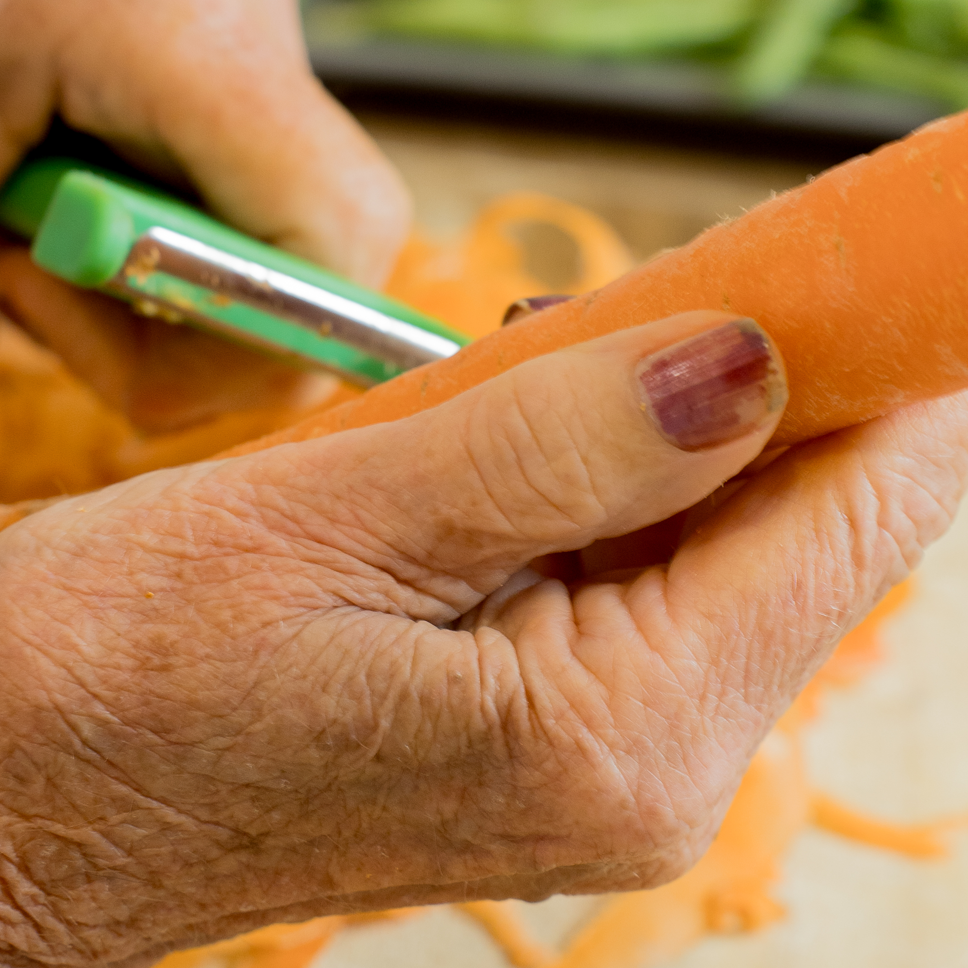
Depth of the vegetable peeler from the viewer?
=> approximately 53.6 centimeters
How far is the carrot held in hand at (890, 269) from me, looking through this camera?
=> approximately 45.8 centimeters
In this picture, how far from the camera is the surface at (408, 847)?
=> approximately 49.5 centimeters
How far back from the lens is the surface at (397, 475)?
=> approximately 47.1 centimeters
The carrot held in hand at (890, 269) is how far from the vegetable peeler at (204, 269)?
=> approximately 12.9 centimeters
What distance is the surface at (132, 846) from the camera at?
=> approximately 49.0 centimeters
